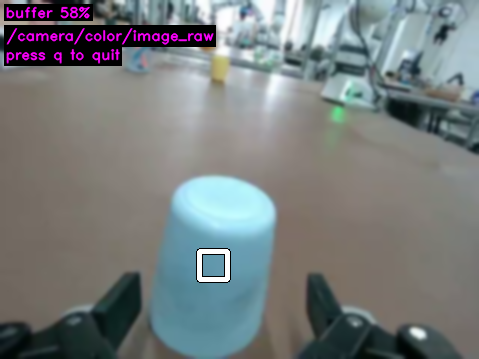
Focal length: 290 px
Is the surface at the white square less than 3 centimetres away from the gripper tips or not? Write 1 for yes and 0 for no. 1
